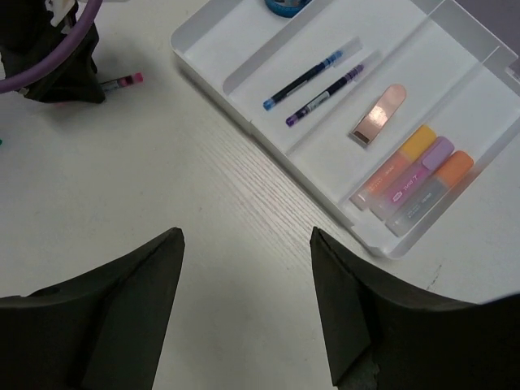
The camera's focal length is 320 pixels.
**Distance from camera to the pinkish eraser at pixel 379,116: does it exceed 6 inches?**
yep

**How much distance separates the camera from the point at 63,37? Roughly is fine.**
0.27 meters

